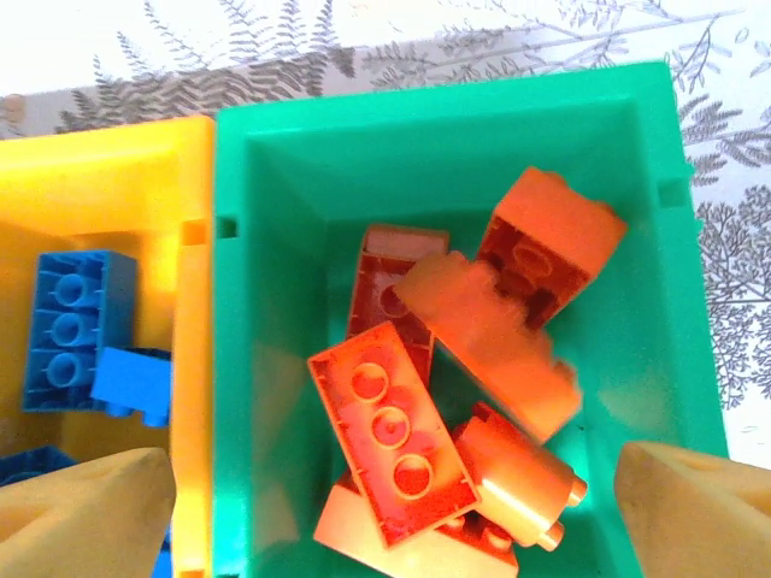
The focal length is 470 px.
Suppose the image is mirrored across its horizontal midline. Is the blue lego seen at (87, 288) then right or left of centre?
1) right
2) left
2
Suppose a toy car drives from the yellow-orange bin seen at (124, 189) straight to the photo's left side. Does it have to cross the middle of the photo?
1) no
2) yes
1
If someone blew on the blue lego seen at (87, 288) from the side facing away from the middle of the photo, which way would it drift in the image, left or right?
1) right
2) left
1
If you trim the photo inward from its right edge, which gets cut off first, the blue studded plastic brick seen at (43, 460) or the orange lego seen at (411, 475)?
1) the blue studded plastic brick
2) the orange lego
2
